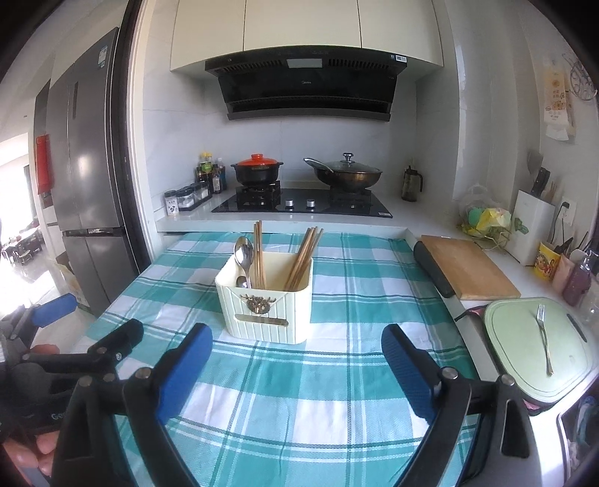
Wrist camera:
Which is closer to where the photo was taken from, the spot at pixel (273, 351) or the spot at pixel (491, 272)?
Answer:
the spot at pixel (273, 351)
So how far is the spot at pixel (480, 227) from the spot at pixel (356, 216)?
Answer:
roughly 486 mm
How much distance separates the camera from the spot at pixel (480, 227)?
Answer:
roughly 624 mm
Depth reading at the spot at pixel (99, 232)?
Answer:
roughly 871 mm
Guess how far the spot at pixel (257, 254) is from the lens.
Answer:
roughly 458 mm
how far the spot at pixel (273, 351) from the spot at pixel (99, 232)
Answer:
roughly 1142 mm
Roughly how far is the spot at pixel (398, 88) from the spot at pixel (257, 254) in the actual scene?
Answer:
roughly 1265 mm
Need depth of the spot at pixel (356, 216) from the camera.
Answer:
roughly 849 mm
